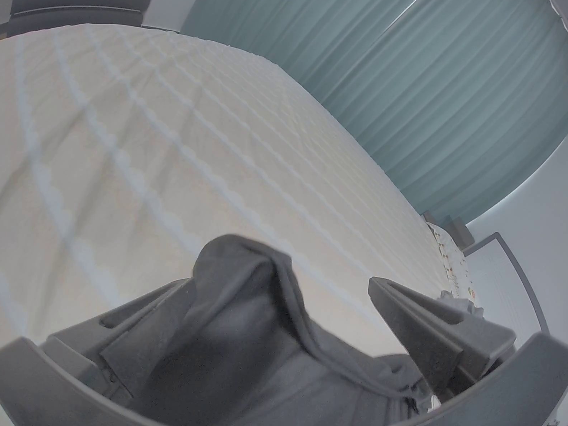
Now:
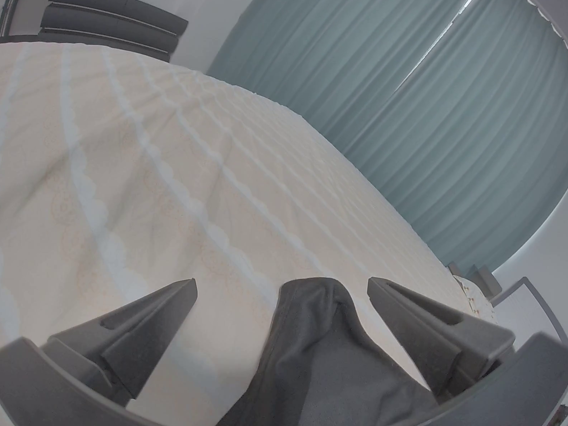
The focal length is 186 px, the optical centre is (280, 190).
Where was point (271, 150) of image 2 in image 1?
[237, 96]
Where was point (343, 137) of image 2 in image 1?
[323, 85]
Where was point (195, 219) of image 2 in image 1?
[173, 143]
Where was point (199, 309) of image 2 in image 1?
[175, 191]
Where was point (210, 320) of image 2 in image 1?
[181, 198]
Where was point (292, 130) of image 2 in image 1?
[264, 78]
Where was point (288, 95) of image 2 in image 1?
[268, 43]
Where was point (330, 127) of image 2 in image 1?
[311, 74]
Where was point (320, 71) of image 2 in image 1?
[300, 18]
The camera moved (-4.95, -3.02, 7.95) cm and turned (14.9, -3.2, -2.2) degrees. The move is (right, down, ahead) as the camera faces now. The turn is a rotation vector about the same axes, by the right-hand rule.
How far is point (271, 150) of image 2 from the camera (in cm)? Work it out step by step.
In image 1: (237, 96)
Lens distortion: too large to triangulate
Estimated depth ≈ 36.3 cm
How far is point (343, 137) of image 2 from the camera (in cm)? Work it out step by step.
In image 1: (323, 85)
Lens distortion: too large to triangulate
Estimated depth ≈ 131.9 cm
